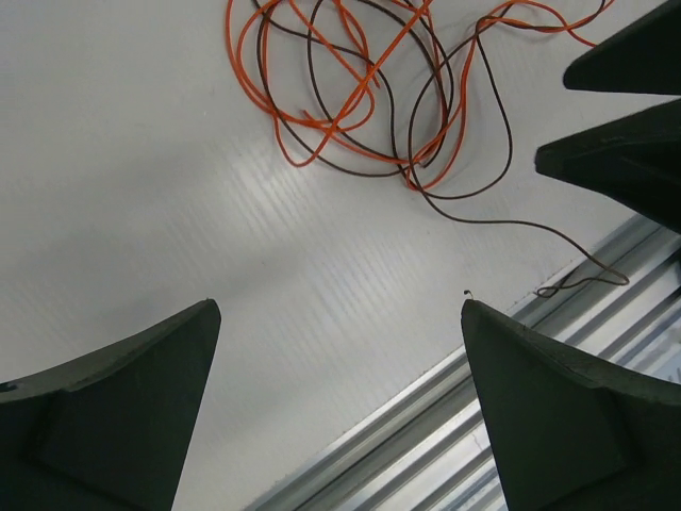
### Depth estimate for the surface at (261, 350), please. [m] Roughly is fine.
Roughly 0.24 meters

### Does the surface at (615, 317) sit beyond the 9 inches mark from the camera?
Yes

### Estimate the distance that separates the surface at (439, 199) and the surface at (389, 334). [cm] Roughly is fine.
Roughly 9 centimeters

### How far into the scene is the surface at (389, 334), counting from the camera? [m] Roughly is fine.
Roughly 0.26 meters

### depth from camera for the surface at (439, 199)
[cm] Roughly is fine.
Roughly 26 centimeters

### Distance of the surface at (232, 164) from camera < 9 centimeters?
No

